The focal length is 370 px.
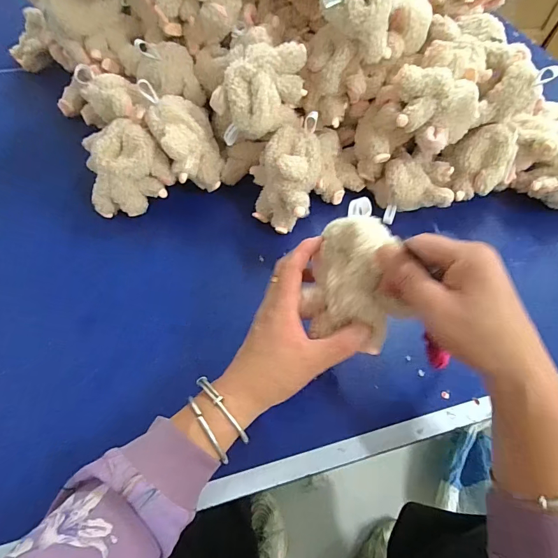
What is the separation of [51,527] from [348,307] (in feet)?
0.875

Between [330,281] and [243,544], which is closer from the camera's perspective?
[330,281]

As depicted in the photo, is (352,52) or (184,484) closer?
(184,484)

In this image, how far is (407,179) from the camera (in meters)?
0.466

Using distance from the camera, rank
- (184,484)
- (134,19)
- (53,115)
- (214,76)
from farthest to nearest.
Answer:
(53,115)
(134,19)
(214,76)
(184,484)

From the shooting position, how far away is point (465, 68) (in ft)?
1.408

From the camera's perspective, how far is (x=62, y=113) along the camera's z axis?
1.892ft

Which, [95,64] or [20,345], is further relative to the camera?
[95,64]

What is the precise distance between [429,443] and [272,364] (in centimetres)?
70.2

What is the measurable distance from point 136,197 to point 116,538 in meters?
0.354

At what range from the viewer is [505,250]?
47.6cm

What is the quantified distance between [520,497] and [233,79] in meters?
0.458

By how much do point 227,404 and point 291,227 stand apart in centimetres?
24.6

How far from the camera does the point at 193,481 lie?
0.280 meters

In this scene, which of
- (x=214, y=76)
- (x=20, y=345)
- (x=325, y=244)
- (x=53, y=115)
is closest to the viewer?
(x=325, y=244)

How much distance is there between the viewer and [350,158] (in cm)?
50.0

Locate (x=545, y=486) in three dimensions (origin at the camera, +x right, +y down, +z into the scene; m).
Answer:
(0.171, 0.133, 0.235)

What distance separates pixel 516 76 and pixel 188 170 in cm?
39.9

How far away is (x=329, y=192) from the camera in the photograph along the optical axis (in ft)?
1.602

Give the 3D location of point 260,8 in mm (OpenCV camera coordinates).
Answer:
(-24, -352, 476)

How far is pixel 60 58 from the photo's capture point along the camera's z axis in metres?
0.525

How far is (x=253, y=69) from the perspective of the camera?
40.6 cm

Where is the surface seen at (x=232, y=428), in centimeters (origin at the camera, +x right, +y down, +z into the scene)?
(-3.7, 12.0, 29.5)
